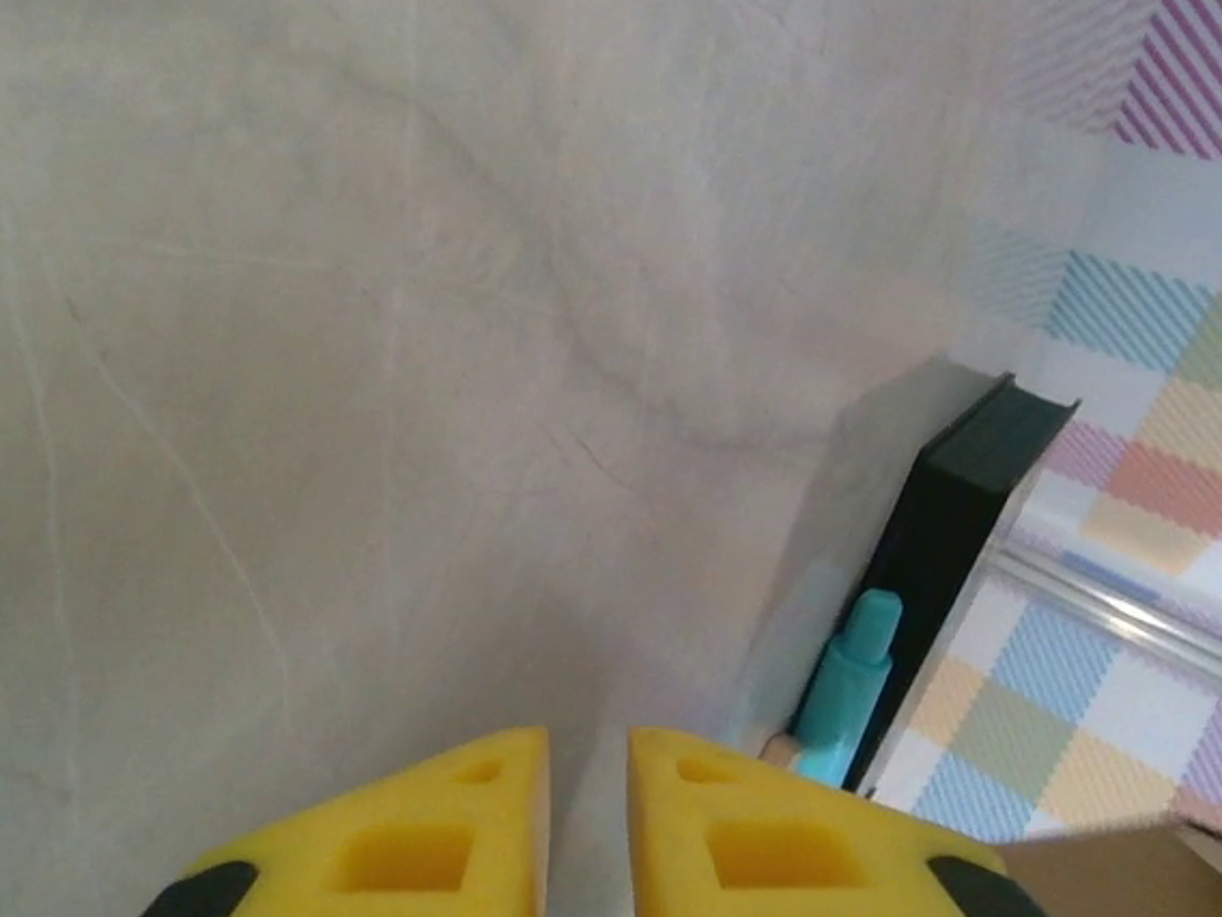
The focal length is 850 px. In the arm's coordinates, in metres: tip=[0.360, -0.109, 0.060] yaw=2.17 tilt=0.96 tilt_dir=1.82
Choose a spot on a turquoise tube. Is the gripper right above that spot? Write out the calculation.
Turquoise tube: pixel (840, 702)
Where the gripper would land: (340, 598)
Error right in the picture ≈ 0.225 m
Error up in the picture ≈ -0.293 m
Picture right, in the arm's axes = (cos(yaw), sin(yaw)) = (cos(2.17), sin(2.17)) = (-0.564, 0.826)
Picture up, in the arm's axes = (-sin(yaw), cos(yaw)) = (-0.826, -0.564)
Move = error right × picture right + error up × picture up = 0.225 × (-0.564, 0.826) + (-0.293) × (-0.826, -0.564) = (0.115, 0.351) m
New position = tip + move = (0.360, -0.109) + (0.115, 0.351) = (0.475, 0.242) m
Length of the move = √(0.115² + 0.351²) = 0.369 m
Lined up (within 0.02 m)? 0.369 ≥ 0.02, so no
